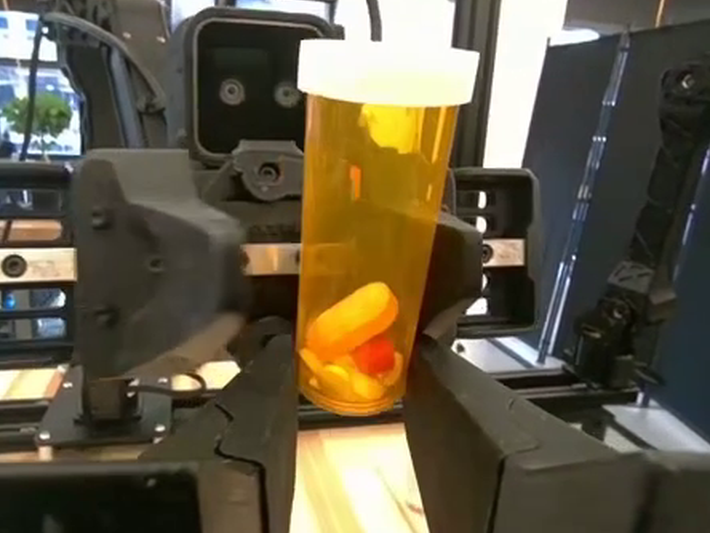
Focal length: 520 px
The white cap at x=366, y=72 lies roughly 6.0 cm from the fingertips.
